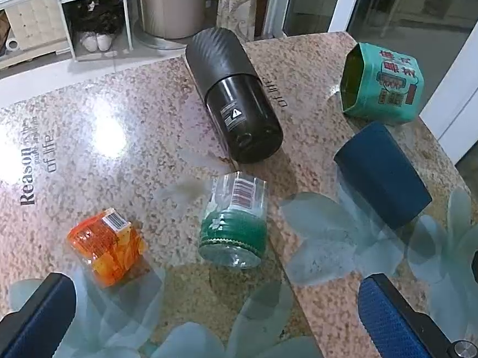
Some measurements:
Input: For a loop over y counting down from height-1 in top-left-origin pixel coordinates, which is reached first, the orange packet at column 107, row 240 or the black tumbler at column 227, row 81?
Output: the orange packet
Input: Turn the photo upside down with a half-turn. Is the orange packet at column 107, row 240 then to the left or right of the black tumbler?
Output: right
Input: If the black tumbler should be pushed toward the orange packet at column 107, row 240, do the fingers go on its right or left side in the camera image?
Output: right
